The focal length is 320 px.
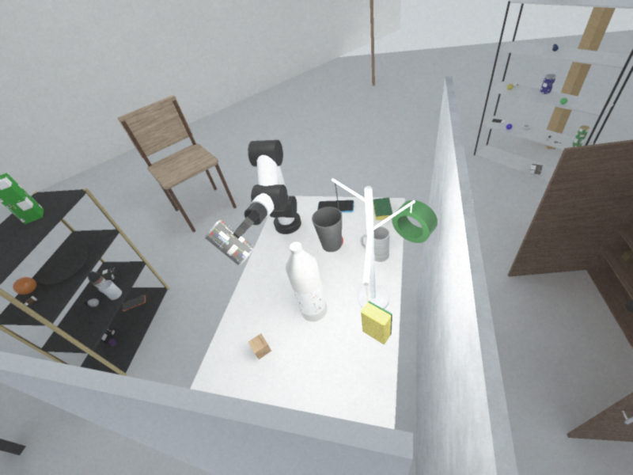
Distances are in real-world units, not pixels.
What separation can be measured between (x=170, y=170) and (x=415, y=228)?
2.048m

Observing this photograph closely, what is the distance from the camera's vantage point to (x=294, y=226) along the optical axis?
130.1 centimetres

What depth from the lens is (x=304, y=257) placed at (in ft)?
2.784

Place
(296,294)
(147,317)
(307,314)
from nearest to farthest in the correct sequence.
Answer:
(296,294), (307,314), (147,317)

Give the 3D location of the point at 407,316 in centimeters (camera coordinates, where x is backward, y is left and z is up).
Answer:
(-178.3, -50.3, -43.7)

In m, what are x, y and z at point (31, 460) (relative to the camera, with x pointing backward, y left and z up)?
(-1.558, 1.384, -1.081)

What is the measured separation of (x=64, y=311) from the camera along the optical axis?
7.177ft

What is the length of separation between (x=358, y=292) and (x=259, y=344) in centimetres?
35.4

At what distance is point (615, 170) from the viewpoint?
1335mm

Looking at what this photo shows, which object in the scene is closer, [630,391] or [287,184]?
[630,391]

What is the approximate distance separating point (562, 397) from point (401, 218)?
1.235m

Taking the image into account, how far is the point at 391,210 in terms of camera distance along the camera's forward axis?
1286mm

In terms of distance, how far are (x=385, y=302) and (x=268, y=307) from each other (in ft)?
1.276

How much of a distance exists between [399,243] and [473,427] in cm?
80.6

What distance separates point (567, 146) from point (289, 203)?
2.086m

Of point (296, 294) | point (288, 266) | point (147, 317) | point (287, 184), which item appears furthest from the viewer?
point (287, 184)

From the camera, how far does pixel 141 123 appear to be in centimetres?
229.5

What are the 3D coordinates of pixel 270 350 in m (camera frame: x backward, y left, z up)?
(-0.970, 0.140, -0.340)

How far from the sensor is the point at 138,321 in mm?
2016

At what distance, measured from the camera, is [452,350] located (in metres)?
0.615

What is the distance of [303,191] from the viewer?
270.9 centimetres

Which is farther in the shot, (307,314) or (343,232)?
(343,232)

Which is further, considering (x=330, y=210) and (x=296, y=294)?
(x=296, y=294)
